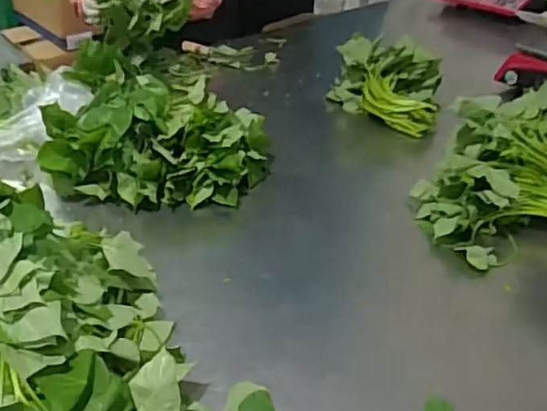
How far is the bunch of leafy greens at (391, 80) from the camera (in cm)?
118.8
